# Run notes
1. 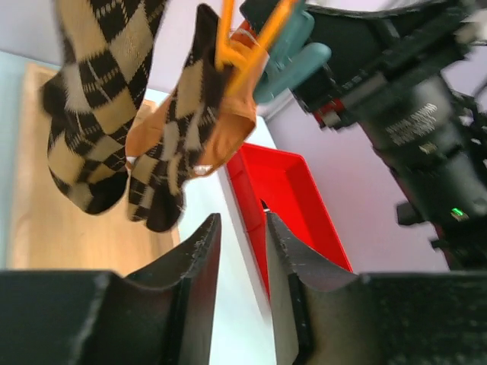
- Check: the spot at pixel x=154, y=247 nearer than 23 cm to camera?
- nope
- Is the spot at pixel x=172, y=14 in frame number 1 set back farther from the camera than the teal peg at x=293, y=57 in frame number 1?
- yep
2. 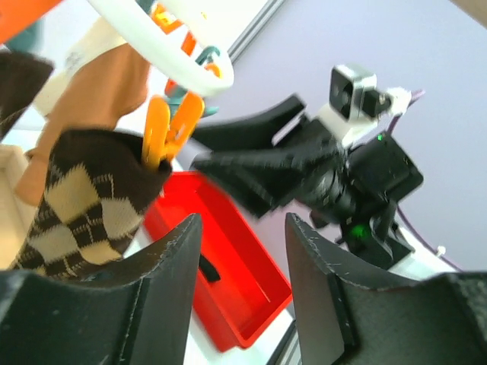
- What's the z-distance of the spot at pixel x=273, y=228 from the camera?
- I'd estimate 89.5 cm.
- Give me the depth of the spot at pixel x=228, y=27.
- Looks like 78.7 cm.
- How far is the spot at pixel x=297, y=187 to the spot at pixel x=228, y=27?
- Around 67.2 cm, point to point.
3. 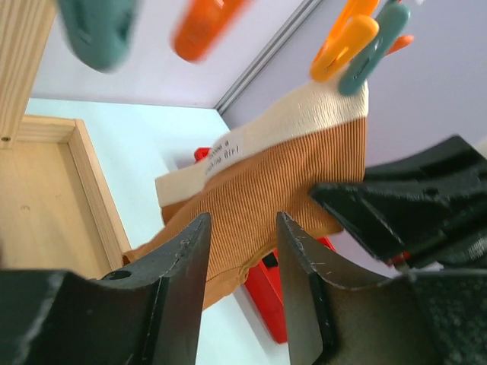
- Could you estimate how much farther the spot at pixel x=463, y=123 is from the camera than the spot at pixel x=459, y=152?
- Depth difference is 40.8 cm.
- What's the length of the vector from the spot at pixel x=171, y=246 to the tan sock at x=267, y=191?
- It's about 12.1 cm.
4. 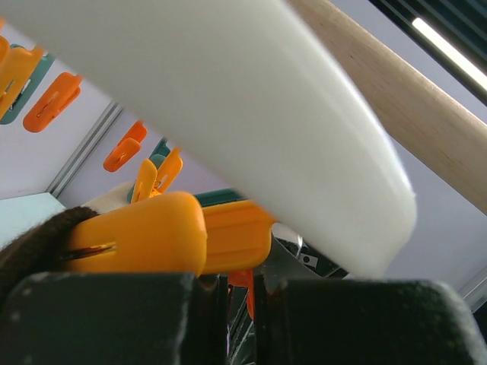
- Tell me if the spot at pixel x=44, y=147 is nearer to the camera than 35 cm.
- nope
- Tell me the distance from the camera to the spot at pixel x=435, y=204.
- The camera is 71.9 cm from the spot at pixel x=435, y=204.
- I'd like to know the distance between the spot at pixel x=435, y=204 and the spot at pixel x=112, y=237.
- Straight line: 81.9 cm.
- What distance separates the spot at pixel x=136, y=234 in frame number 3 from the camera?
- Roughly 50.5 cm.
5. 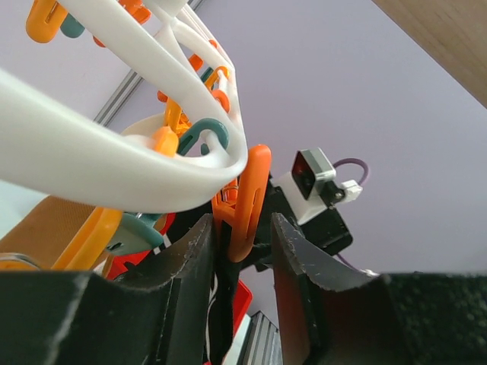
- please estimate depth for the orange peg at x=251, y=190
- Approximately 11.3 cm.
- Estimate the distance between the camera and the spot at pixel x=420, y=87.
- Around 66.6 cm.
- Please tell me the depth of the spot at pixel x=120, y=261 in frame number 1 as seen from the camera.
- 48.2 cm or so.
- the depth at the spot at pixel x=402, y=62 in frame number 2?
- About 69.8 cm.
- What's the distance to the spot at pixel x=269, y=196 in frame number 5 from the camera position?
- 31.1 cm from the camera.
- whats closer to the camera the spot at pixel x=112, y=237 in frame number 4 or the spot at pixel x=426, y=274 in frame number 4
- Looks like the spot at pixel x=112, y=237 in frame number 4.
